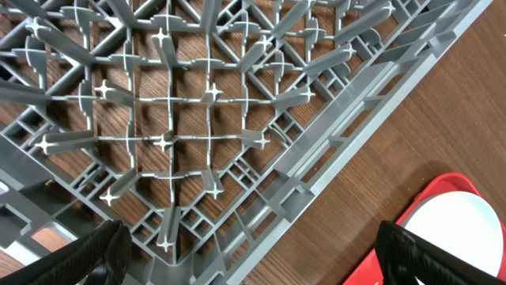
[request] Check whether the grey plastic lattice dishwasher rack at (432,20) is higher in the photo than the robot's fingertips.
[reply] yes
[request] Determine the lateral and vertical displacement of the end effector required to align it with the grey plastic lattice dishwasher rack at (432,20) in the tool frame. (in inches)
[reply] right 8 in, up 3 in
